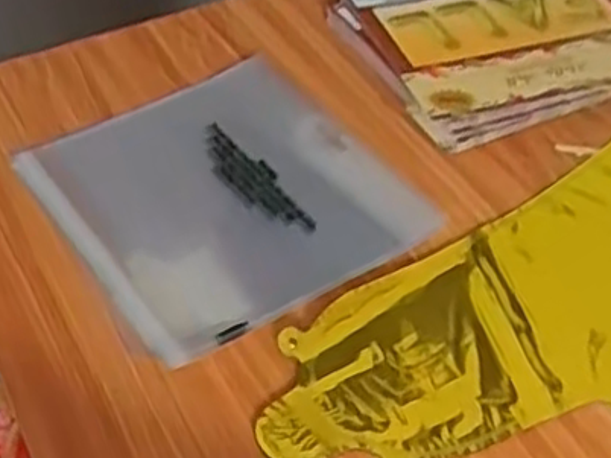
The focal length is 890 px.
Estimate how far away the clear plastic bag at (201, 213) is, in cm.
55.5
